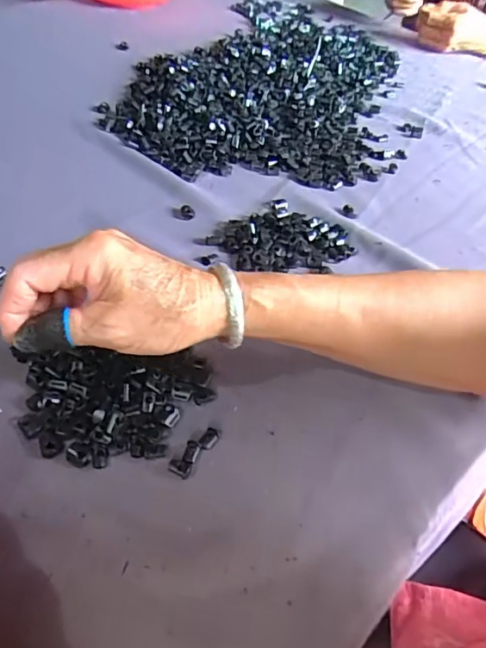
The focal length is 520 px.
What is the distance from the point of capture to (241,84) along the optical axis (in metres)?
0.666

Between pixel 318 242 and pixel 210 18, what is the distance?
0.596 m

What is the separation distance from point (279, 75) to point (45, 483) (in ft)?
1.944

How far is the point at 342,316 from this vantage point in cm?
31.6

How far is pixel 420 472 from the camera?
0.349 meters

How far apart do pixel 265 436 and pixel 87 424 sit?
0.388 feet

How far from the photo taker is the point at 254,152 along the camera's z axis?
22.54 inches

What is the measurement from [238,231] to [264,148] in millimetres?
155

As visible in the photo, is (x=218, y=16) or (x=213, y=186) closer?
(x=213, y=186)

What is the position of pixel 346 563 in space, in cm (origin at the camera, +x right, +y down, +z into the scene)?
(5.9, 13.7, 30.8)

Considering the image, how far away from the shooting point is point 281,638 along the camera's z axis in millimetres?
284

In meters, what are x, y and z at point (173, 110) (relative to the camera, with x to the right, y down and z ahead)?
(-0.082, -0.251, 0.593)

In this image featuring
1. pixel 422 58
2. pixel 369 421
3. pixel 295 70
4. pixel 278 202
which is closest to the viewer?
pixel 369 421

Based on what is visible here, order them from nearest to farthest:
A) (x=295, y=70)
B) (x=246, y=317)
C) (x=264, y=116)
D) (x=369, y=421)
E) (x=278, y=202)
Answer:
(x=246, y=317) < (x=369, y=421) < (x=278, y=202) < (x=264, y=116) < (x=295, y=70)

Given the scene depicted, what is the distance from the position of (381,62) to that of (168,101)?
368 millimetres

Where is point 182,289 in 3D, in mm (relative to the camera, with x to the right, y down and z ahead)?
(-34, -19, 290)

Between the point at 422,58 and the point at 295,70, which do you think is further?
the point at 422,58

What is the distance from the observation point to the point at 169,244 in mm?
476

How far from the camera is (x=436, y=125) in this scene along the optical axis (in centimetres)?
67.4

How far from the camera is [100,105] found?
622 mm

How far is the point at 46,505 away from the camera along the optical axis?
1.021ft

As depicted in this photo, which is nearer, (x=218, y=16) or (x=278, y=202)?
(x=278, y=202)

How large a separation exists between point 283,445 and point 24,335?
0.179 metres
